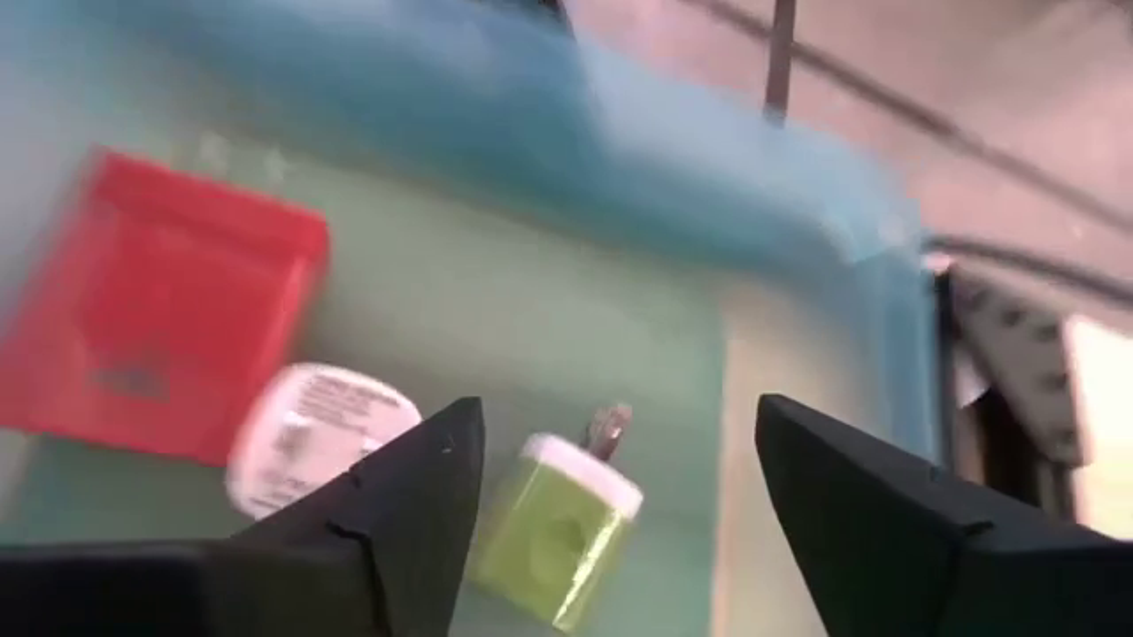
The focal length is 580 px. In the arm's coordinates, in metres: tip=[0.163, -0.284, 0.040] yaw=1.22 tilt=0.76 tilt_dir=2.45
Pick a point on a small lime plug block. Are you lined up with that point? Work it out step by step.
Small lime plug block: at (563, 519)
Where the gripper would land if lowered vertically: (588, 437)
Gap right in the image ≈ -0.005 m
Gap up in the image ≈ -0.018 m
Image right, in the arm's axes = (cos(yaw), sin(yaw)) = (cos(1.22), sin(1.22)) = (0.344, 0.939)
Image up, in the arm's axes = (-sin(yaw), cos(yaw)) = (-0.939, 0.344)
Move = gap right · image right + gap up · image up = -0.005 · (0.344, 0.939) + (-0.018) · (-0.939, 0.344) = (0.015, -0.011) m
Target = tip + move = (0.163, -0.284) + (0.015, -0.011) = (0.178, -0.295) m
Distance to move = √(0.015² + (-0.011)²) = 0.019 m
Lined up (within 0.02 m)? 0.019 < 0.02, so yes
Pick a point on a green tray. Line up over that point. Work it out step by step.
Green tray: at (797, 356)
Where the gripper would land if lowered vertically: (588, 437)
Gap right in the image ≈ 0.085 m
Gap up in the image ≈ 0.035 m
Image right, in the arm's axes = (cos(yaw), sin(yaw)) = (cos(1.22), sin(1.22)) = (0.344, 0.939)
Image up, in the arm's axes = (-sin(yaw), cos(yaw)) = (-0.939, 0.344)
Move = gap right · image right + gap up · image up = 0.085 · (0.344, 0.939) + 0.035 · (-0.939, 0.344) = (-0.004, 0.092) m
Target = tip + move = (0.163, -0.284) + (-0.004, 0.092) = (0.159, -0.192) m
Distance to move = √((-0.004)² + 0.092²) = 0.092 m
Lined up to begin with (within 0.02 m)? 0.092 ≥ 0.02, so no
